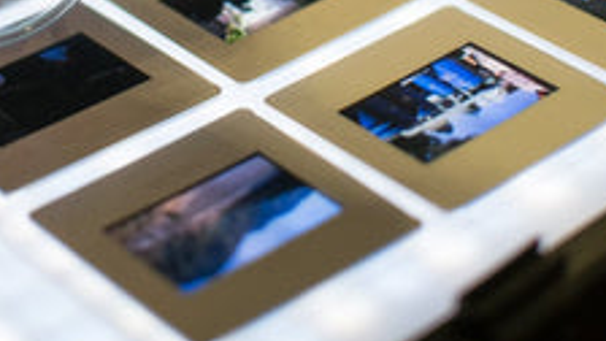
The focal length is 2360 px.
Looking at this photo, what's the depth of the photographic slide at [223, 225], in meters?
The camera is 0.419 metres from the photographic slide at [223, 225].
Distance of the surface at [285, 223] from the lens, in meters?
About 0.418 metres from the camera.
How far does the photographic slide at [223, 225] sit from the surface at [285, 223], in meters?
About 0.011 metres.
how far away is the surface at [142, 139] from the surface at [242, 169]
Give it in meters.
I'd say 0.021 metres.
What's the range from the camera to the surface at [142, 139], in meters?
Roughly 0.440 metres.
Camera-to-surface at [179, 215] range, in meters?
0.422 metres from the camera.
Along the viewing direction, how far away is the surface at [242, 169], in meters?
Somewhere near 0.430 metres.
